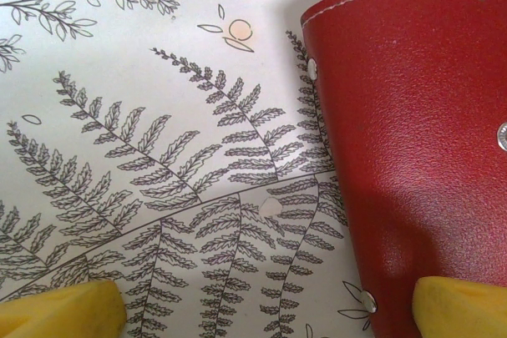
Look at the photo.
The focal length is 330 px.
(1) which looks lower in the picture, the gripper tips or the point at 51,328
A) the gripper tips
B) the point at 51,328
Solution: B
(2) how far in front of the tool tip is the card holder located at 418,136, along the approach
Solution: 1.7 cm
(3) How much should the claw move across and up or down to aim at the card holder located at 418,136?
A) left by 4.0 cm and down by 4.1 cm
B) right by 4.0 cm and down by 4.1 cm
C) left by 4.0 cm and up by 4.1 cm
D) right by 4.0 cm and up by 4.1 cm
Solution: D
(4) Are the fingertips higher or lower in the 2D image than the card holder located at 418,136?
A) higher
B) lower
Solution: B
